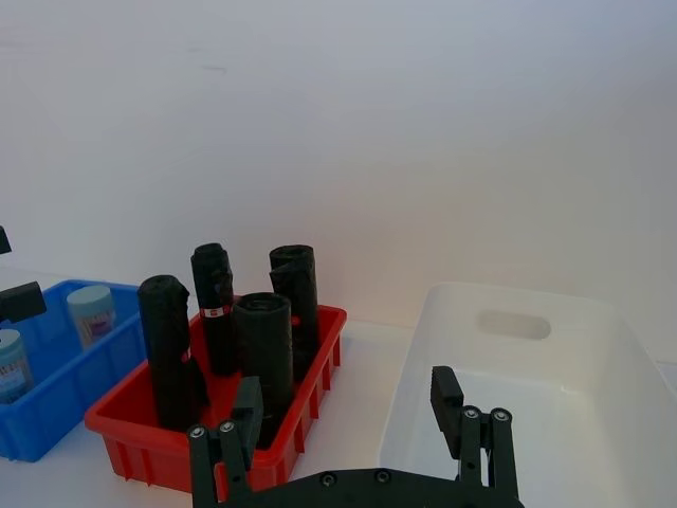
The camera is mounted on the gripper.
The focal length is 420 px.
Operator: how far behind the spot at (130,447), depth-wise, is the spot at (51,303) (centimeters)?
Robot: 21.8 centimetres
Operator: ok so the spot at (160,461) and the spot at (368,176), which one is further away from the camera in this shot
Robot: the spot at (368,176)
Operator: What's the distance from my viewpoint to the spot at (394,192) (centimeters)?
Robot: 53.8 centimetres
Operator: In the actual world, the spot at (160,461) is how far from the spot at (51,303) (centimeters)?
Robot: 34.2 centimetres
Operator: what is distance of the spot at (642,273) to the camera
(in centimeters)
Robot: 48.6 centimetres
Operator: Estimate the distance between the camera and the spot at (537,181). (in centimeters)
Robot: 48.3 centimetres
